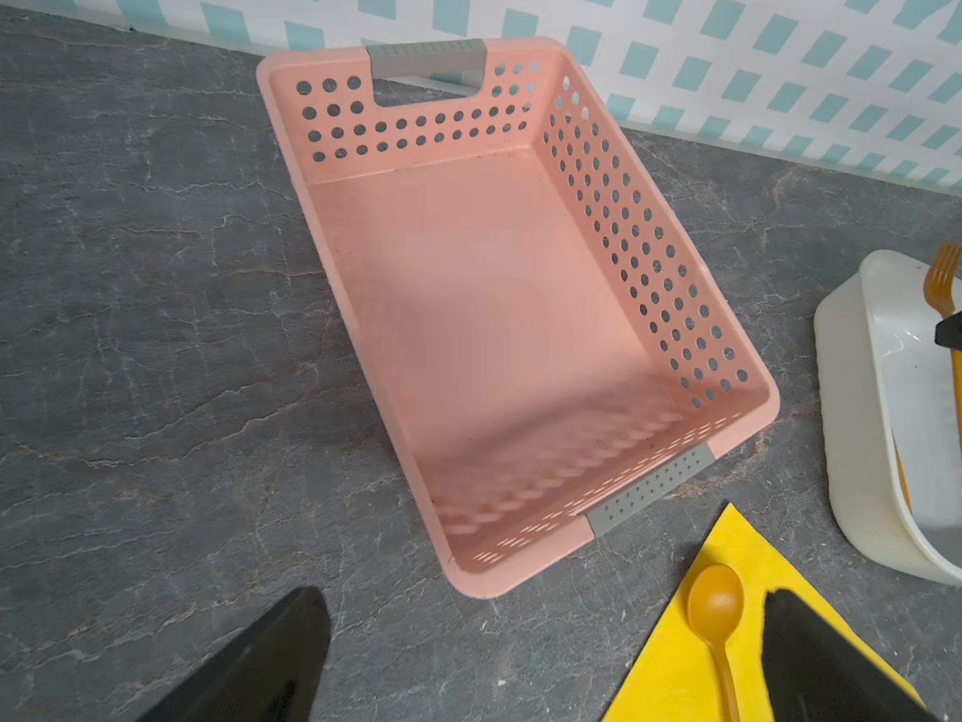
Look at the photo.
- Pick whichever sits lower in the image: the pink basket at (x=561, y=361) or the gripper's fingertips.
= The gripper's fingertips
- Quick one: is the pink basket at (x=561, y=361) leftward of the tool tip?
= No
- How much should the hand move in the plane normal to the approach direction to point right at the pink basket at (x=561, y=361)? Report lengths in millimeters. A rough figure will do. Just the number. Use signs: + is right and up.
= [18, -55]
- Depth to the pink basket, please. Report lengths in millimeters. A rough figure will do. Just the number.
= 321
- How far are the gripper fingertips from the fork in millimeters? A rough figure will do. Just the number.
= 376
